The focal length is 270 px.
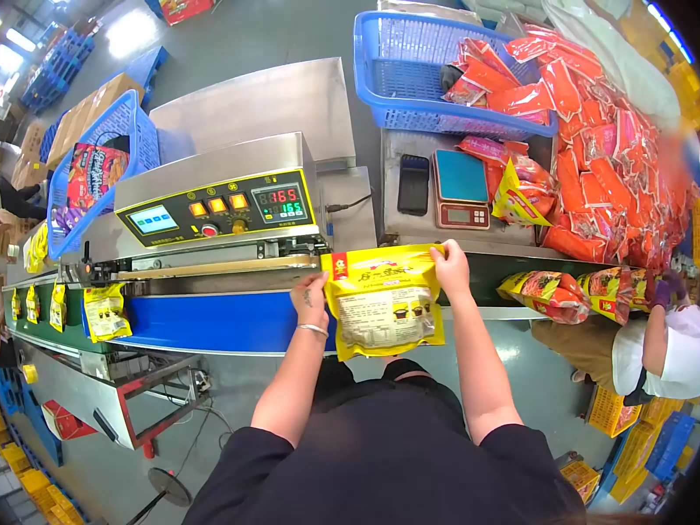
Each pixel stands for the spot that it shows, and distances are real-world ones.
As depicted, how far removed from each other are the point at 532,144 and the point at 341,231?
67.6 cm

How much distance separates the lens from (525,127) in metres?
0.563

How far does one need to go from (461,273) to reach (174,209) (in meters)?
0.517

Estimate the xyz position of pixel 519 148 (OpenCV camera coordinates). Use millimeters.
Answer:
(517, -340, 641)

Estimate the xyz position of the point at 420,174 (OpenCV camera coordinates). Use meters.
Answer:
(0.199, -0.246, 0.707)

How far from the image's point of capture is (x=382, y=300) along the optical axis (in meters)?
0.486

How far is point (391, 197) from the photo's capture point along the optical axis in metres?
0.708

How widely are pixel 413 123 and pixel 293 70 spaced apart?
15.93 inches

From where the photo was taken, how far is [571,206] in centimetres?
56.8

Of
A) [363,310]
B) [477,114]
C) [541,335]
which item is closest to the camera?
[363,310]

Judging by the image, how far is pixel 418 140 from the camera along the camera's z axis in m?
0.731

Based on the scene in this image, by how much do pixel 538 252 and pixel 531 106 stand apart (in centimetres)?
42.4

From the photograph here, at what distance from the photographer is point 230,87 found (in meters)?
0.671

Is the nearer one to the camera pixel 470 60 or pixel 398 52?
pixel 470 60

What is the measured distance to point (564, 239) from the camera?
0.586 metres

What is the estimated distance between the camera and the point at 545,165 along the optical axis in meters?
0.678

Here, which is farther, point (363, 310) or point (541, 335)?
point (541, 335)

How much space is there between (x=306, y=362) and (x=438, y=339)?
0.267 m

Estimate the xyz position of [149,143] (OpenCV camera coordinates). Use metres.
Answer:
(-0.629, -0.386, 0.615)

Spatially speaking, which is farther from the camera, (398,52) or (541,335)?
(541,335)

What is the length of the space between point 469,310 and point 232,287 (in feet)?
2.115

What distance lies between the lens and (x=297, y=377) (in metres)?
0.397

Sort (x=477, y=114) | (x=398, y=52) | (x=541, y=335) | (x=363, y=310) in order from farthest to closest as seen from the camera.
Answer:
(x=541, y=335), (x=398, y=52), (x=477, y=114), (x=363, y=310)
